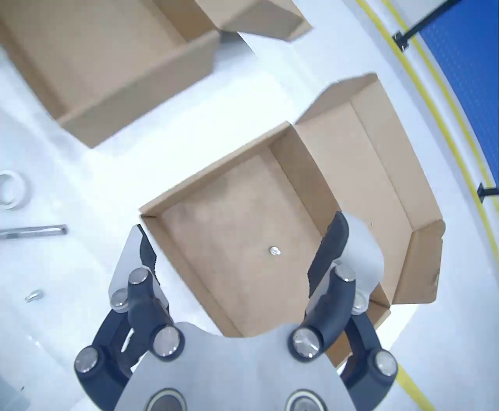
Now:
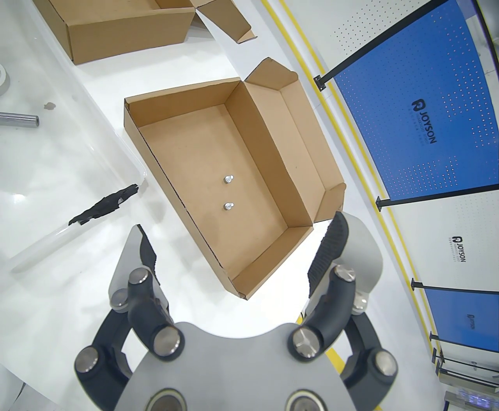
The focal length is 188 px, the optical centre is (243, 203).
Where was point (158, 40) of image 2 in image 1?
[178, 85]
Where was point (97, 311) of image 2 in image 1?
hidden
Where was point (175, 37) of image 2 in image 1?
[199, 74]
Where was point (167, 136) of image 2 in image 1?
[199, 212]
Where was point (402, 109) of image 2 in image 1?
out of view
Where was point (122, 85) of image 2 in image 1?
[145, 158]
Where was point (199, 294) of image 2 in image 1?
hidden
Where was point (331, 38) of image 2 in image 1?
out of view
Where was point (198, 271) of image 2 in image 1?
hidden
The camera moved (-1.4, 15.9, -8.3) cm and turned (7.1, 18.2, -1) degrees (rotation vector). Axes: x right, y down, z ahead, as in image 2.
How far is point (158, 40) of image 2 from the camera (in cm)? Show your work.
In image 1: (178, 85)
Lens distortion: too large to triangulate
Depth ≈ 31.8 cm
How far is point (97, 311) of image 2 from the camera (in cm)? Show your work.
In image 1: hidden, so can't triangulate
Depth ≈ 24.2 cm
